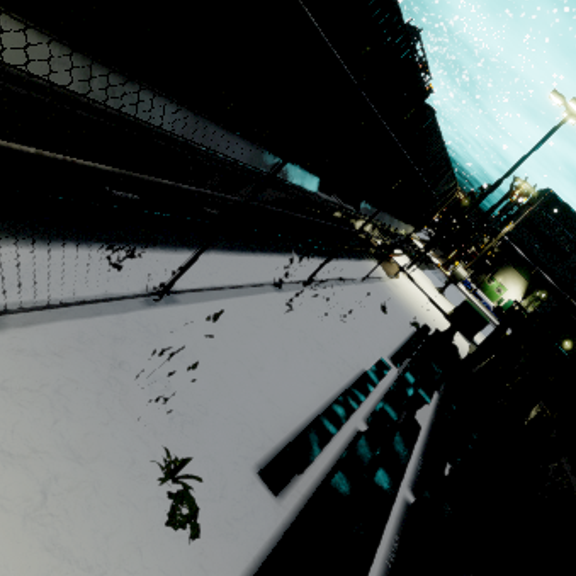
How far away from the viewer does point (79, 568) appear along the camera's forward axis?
126 inches

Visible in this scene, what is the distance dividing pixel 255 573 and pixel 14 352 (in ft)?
7.75

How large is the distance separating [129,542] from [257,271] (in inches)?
226

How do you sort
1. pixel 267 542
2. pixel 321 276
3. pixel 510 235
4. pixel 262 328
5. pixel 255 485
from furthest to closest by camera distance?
pixel 510 235, pixel 321 276, pixel 262 328, pixel 255 485, pixel 267 542

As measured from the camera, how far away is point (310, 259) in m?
12.3

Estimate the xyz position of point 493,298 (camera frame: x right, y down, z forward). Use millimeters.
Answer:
(26402, 1050, 70502)

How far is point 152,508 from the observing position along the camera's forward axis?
12.7 feet

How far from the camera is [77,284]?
4.86 metres

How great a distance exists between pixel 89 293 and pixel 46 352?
91 cm

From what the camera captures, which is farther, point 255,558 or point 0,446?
point 255,558

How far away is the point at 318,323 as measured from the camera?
976 centimetres

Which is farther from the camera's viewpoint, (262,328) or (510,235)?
(510,235)

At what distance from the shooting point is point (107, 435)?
13.2ft

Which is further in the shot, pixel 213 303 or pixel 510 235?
pixel 510 235

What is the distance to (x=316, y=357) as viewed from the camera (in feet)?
27.7

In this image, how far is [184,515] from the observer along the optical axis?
3.86 meters

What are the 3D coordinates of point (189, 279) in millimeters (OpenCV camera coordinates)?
(-1225, -128, 6764)

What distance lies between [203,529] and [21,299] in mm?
2189

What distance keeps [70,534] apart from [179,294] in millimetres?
3336

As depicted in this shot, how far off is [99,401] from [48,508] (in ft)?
3.31

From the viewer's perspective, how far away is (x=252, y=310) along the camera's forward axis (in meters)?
7.89

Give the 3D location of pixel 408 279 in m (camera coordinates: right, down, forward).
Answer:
(5.36, -0.46, 24.30)

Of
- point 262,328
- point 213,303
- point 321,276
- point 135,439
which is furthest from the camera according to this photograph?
point 321,276
